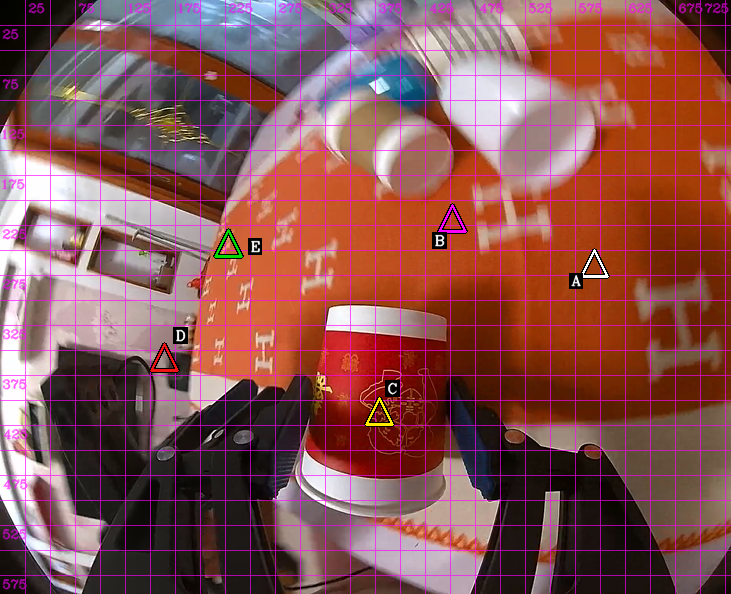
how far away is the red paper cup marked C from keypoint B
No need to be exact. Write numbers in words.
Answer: thirteen centimetres
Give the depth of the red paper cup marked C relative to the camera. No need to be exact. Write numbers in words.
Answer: nine centimetres
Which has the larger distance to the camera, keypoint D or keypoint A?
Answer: keypoint D
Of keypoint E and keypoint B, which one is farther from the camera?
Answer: keypoint E
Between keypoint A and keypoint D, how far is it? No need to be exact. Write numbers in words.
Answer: two hundred eight centimetres
